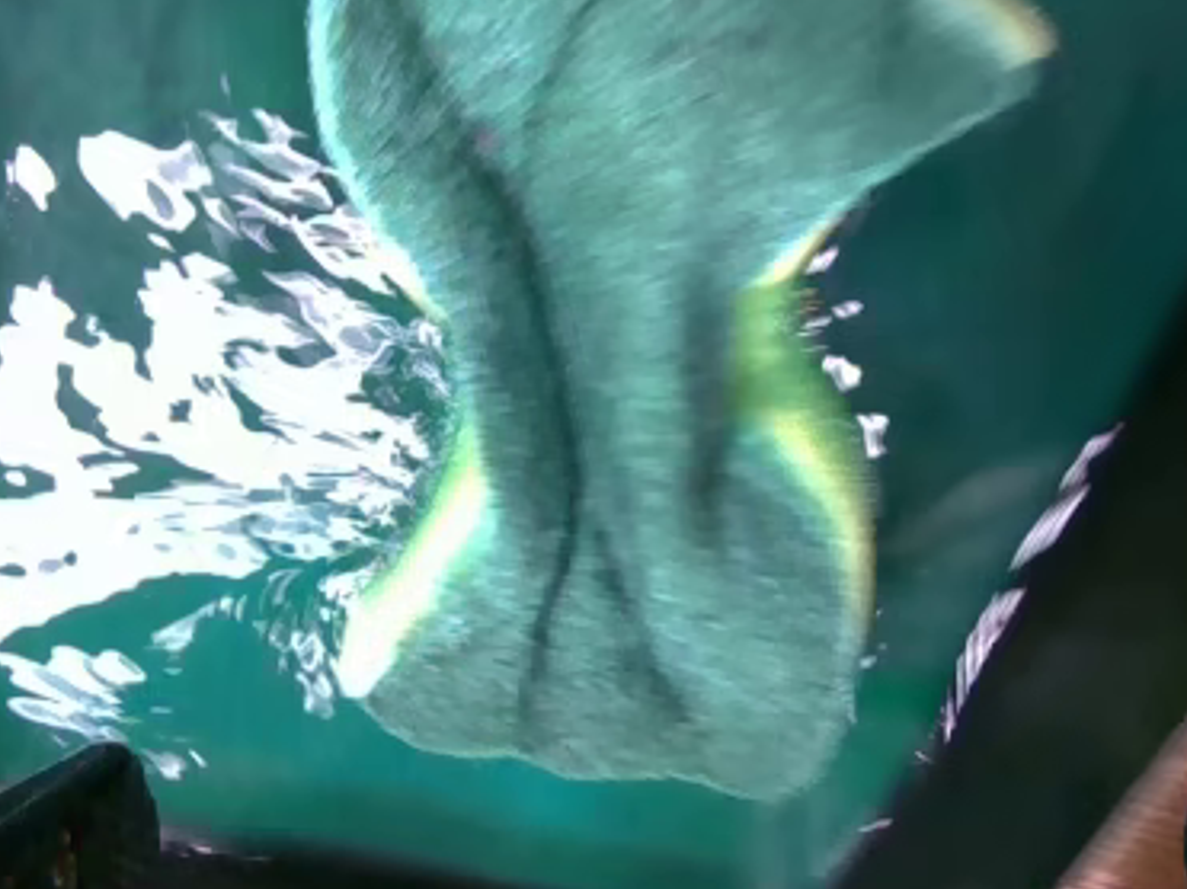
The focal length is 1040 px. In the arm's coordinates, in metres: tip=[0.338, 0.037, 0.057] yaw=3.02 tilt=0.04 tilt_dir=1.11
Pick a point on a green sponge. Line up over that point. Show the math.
Green sponge: pixel (647, 46)
Going straight down, the gripper lands at: (669, 577)
Error right in the picture ≈ -0.002 m
Error up in the picture ≈ 0.061 m
Picture right, in the arm's axes = (cos(yaw), sin(yaw)) = (cos(3.02), sin(3.02)) = (-0.993, 0.121)
Picture up, in the arm's axes = (-sin(yaw), cos(yaw)) = (-0.121, -0.993)
Move = error right × picture right + error up × picture up = -0.002 × (-0.993, 0.121) + 0.061 × (-0.121, -0.993) = (-0.005, -0.061) m
Target = tip + move = (0.338, 0.037) + (-0.005, -0.061) = (0.333, -0.024) m
Length of the move = √((-0.005)² + (-0.061)²) = 0.061 m
Lined up before moving (within 0.02 m)? 0.061 ≥ 0.02, so no
